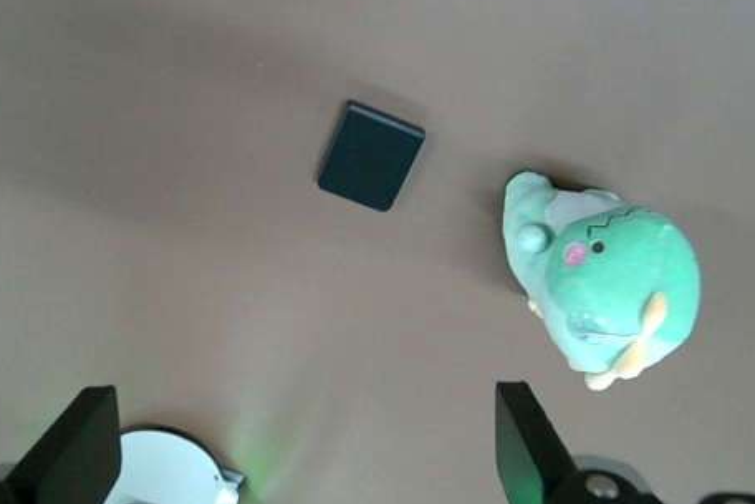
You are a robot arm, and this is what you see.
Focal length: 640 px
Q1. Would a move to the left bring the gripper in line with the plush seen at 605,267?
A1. Nope

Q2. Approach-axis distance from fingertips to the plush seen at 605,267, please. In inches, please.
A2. Around 10.1 in to go.

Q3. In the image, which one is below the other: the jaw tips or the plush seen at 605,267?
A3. The jaw tips appear below the plush seen at 605,267 in the image.

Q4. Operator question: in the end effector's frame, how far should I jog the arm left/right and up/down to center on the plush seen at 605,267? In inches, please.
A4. Move 7.2 in right and 1.6 in down.

